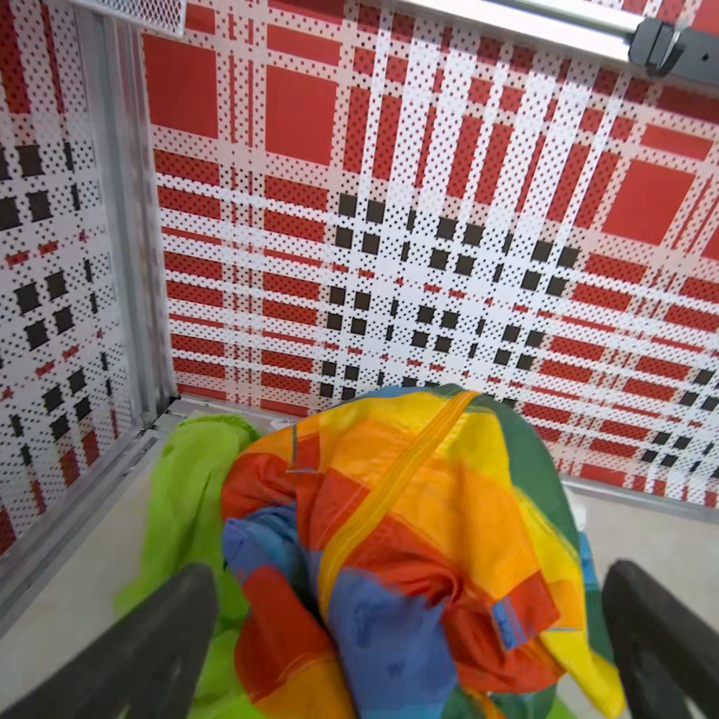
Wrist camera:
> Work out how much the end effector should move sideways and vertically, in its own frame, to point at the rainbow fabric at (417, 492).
1.0 cm to the right, 11.4 cm down.
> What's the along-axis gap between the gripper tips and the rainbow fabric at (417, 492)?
14.6 cm.
